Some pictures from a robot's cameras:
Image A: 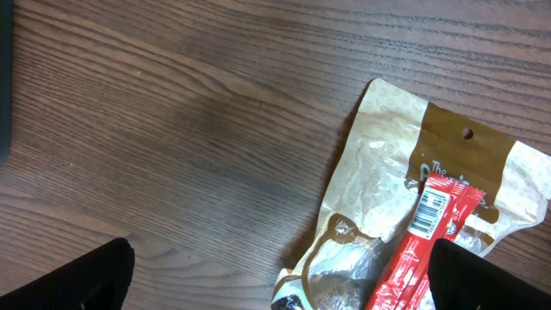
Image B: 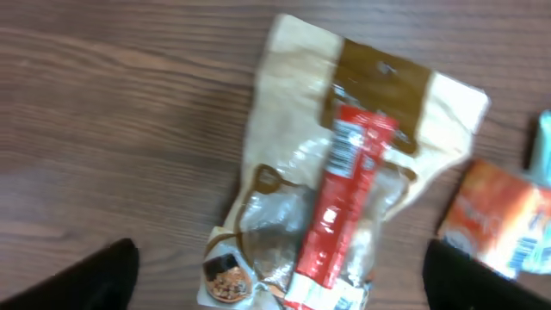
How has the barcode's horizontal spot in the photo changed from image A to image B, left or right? left
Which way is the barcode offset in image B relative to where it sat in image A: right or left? left
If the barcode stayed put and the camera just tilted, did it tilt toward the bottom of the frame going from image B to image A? no
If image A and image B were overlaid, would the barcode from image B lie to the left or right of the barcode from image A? left
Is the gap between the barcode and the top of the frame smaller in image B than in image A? yes
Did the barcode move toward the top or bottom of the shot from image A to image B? top
